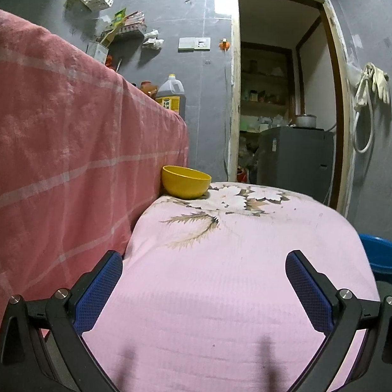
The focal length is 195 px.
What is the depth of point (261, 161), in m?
1.63
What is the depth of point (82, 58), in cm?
13.7
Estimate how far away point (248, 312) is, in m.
0.14
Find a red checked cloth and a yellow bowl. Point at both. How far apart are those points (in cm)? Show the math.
Red checked cloth: pixel (42, 160), depth ≈ 12.2 cm
Yellow bowl: pixel (185, 181), depth ≈ 47.0 cm
Gap across the image ≈ 9.7 cm
Depth gap = 47.0 - 12.2 = 34.8 cm
Total distance = sqrt(gap across the image^2 + depth gap^2) = sqrt(9.7^2 + 34.8^2) = 36.1 cm
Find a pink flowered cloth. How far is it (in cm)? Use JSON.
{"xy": [232, 268], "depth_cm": 21.4}
